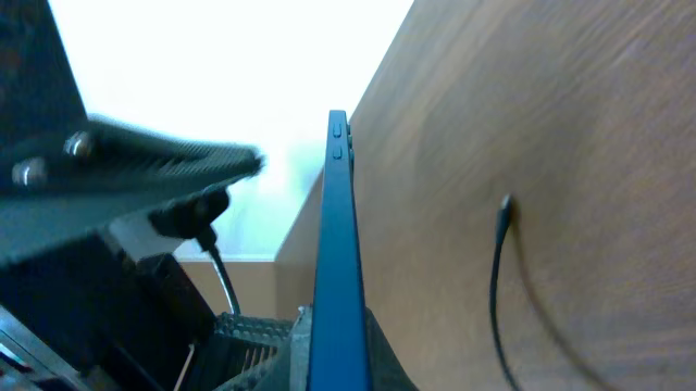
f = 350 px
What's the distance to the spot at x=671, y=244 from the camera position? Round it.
17 cm.
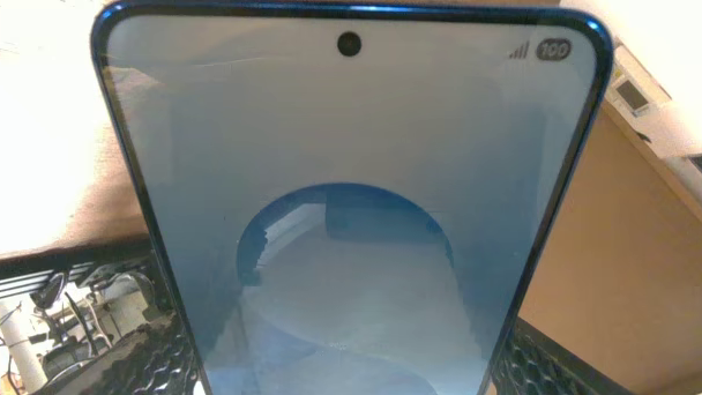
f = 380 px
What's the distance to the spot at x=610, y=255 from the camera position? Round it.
80 cm.
